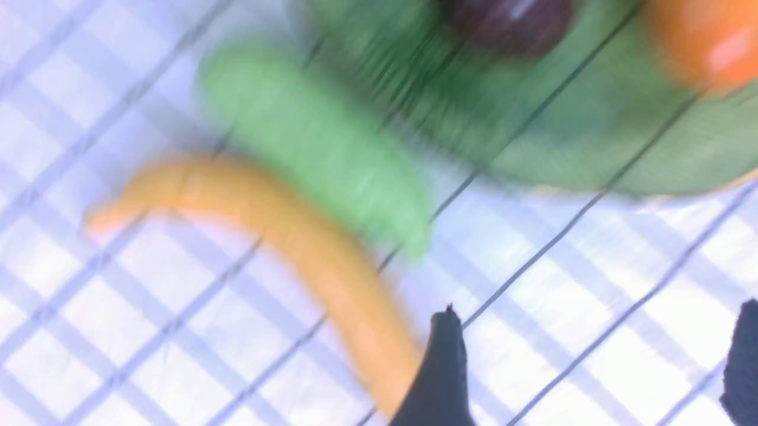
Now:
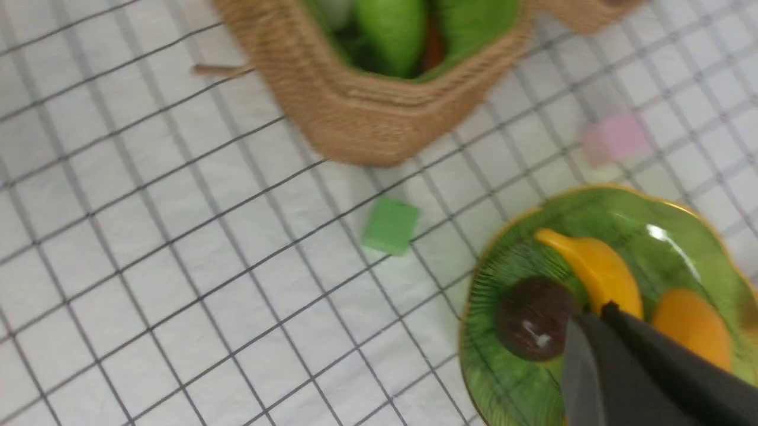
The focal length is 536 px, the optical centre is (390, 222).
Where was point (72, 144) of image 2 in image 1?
out of view
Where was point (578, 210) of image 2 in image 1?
out of view
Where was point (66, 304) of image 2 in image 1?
out of view
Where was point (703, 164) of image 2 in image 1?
out of view
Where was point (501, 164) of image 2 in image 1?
out of view
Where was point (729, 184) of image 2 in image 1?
out of view
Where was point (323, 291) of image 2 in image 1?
out of view
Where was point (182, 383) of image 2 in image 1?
out of view
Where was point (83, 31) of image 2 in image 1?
out of view
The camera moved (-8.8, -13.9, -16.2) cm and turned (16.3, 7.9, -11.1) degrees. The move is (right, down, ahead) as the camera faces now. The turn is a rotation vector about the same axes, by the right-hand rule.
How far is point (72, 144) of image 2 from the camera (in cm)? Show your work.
Same point in image 1: out of view, so can't triangulate
Depth ≈ 45.9 cm
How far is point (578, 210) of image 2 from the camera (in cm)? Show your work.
Same point in image 1: out of view, so can't triangulate
Depth ≈ 47.2 cm
